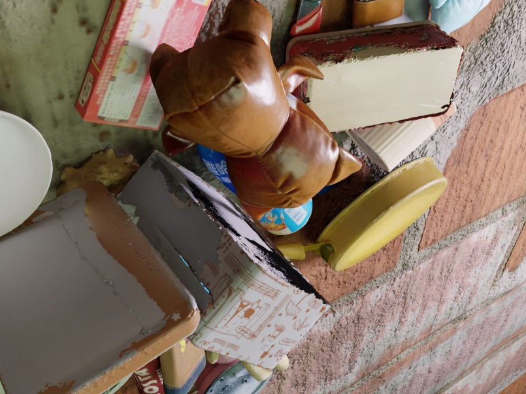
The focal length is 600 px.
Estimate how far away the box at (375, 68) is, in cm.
59.6
